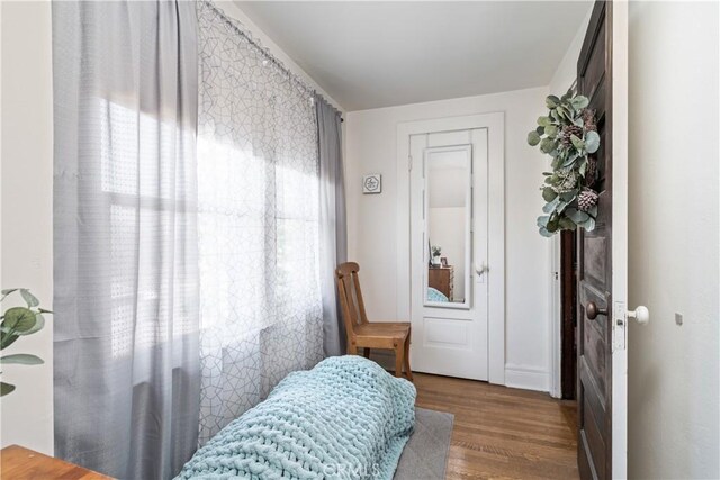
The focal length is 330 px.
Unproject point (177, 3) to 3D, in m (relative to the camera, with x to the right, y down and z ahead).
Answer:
(-0.73, -0.94, 1.32)

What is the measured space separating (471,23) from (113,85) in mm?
1786

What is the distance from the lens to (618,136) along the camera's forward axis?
37.2 inches

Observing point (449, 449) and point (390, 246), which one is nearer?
point (449, 449)

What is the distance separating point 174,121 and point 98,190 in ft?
1.35

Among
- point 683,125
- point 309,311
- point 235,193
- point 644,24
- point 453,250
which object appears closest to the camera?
point 683,125

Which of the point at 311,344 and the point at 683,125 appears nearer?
the point at 683,125

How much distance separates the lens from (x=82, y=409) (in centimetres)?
98

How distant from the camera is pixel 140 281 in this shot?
45.9 inches

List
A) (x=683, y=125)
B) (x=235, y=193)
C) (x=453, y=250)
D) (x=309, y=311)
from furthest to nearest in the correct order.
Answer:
(x=453, y=250) > (x=309, y=311) > (x=235, y=193) > (x=683, y=125)

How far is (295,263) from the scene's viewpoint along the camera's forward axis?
2.20 metres

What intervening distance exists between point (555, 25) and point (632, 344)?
174 cm

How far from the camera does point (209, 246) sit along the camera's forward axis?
4.98 feet

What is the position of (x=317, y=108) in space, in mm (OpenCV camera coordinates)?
(-315, -983, 2465)

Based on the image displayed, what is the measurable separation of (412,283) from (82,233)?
244 cm

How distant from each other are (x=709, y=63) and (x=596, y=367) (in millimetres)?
996

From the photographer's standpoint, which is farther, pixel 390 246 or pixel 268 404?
pixel 390 246

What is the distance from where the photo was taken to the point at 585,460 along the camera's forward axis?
56.0 inches

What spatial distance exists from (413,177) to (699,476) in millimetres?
2485

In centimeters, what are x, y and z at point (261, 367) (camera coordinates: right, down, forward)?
(-56, 73, 188)

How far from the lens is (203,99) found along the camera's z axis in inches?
58.6

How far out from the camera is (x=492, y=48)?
6.94 feet

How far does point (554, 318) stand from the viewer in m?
2.51
